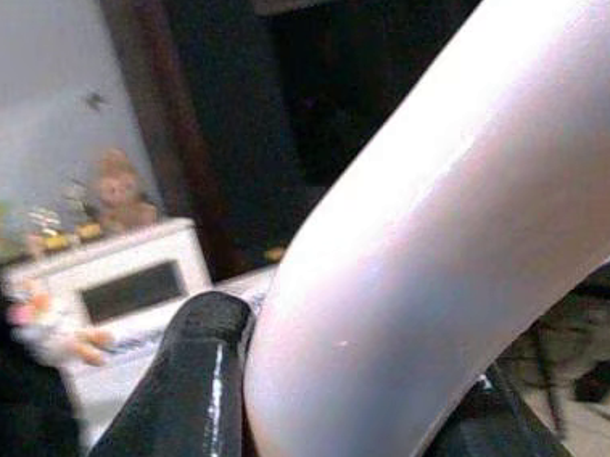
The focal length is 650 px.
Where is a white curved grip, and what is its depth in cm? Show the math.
Location: (427, 295)
Endpoints: (400, 109), (582, 277)
Size in the image = sqrt((582 - 400)^2 + (277 - 109)^2) = 248 px
Actual size ≈ 2.5 cm
Depth = focal length * actual size / size in the image = 650 * 2.5 / 248 = 6.6 cm
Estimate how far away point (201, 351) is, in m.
0.07
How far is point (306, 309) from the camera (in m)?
0.07
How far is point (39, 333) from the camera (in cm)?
79.0
